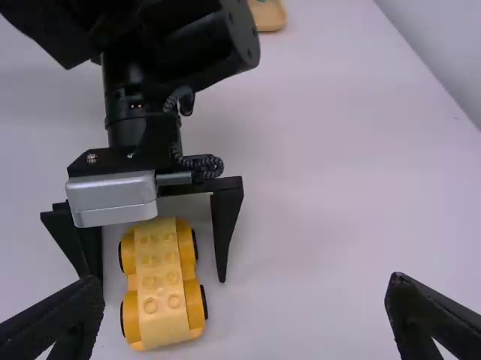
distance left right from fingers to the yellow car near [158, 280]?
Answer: Close to 5.9 centimetres to the left.
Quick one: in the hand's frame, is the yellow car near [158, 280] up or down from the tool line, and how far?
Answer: Move 7.9 centimetres down.
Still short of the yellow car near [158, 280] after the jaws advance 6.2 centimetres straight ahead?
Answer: yes
